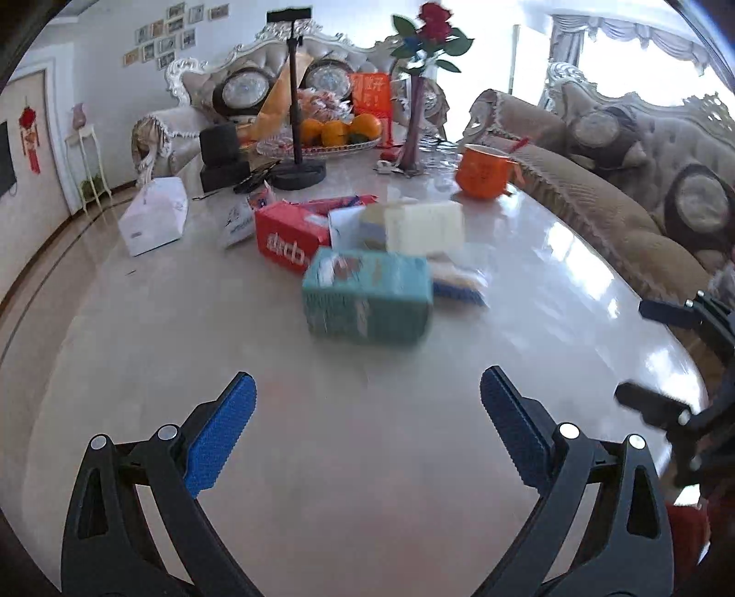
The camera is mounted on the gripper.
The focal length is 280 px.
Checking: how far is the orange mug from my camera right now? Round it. The orange mug sits about 38 centimetres away.
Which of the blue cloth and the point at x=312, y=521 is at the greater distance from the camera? I can't find the blue cloth in this picture.
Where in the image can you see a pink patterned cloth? The camera can't see the pink patterned cloth from here.
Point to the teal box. x=368, y=301
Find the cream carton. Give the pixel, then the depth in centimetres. x=425, y=225, 23 centimetres
